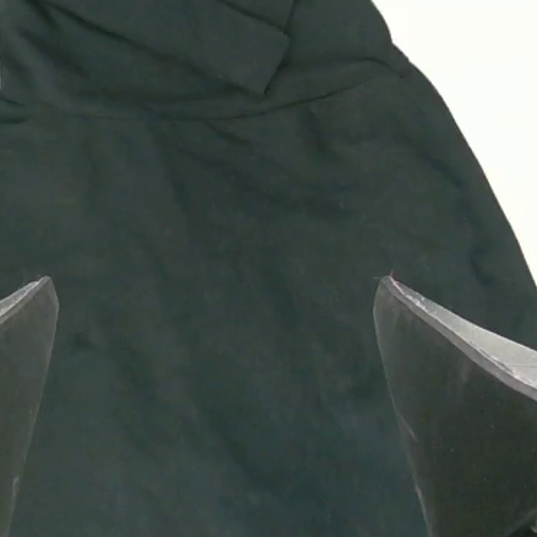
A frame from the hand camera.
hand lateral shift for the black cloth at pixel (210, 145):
left 0.3cm
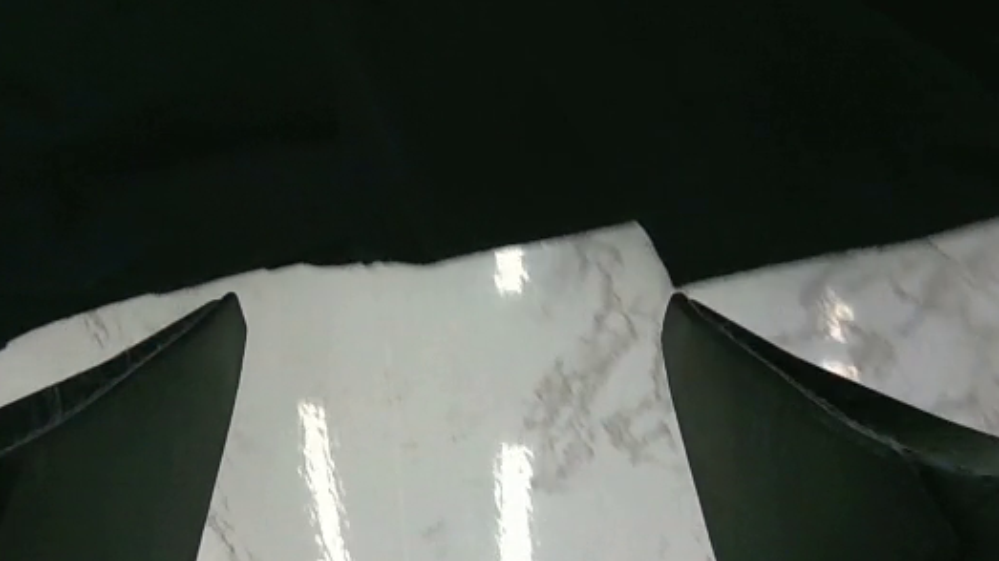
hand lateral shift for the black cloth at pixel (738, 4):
right 6.5cm
